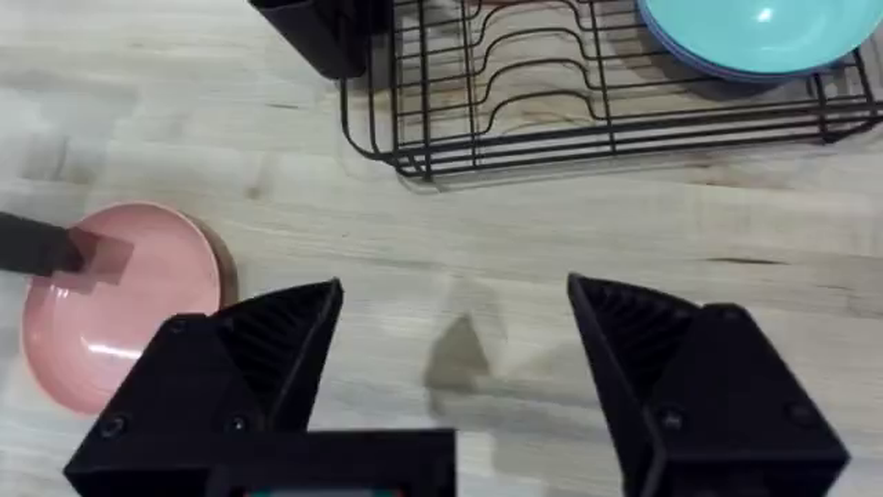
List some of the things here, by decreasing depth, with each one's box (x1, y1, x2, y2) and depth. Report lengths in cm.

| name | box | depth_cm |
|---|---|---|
| black wire dish rack | [326, 0, 883, 179] | 44.1 |
| pink plate | [22, 203, 222, 414] | 43.6 |
| turquoise bowl | [644, 0, 883, 75] | 37.6 |
| black utensil holder | [250, 0, 392, 80] | 36.1 |

